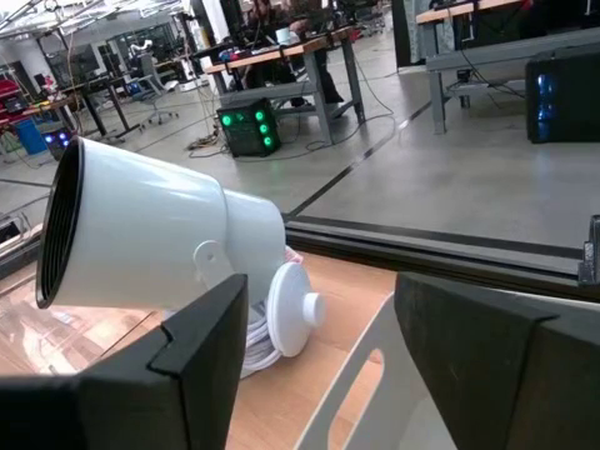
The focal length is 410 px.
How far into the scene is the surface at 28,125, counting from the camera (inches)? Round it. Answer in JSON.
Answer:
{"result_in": 173}
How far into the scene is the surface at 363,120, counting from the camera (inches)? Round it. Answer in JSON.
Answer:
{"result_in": 152}
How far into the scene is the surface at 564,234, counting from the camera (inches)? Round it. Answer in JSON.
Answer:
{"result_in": 69}
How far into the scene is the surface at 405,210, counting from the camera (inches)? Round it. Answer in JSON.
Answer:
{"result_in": 89}
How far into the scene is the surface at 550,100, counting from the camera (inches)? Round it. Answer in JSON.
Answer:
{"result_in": 95}
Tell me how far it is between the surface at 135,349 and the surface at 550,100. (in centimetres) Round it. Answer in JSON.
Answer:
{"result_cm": 288}
